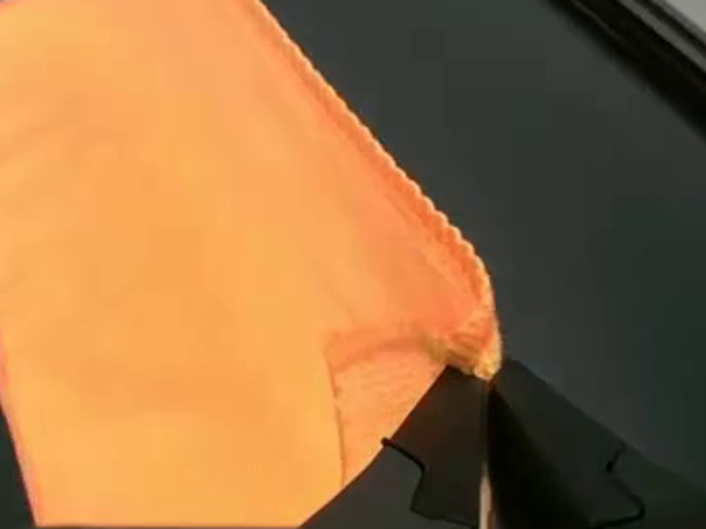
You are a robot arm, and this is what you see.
Say which is more distant from the camera: the spot at column 517, row 409 or the spot at column 692, row 157. -> The spot at column 692, row 157
Say which is more distant from the camera: the spot at column 638, row 290 or the spot at column 592, row 438. -> The spot at column 638, row 290
From the camera's point of view, is the spot at column 561, row 144 more than 130 millimetres away? Answer yes or no. -> Yes
The spot at column 692, row 136 and the spot at column 592, row 438: distance? -> Around 296 millimetres
What's the depth of the spot at column 544, row 57 in this frame? -> Around 349 millimetres
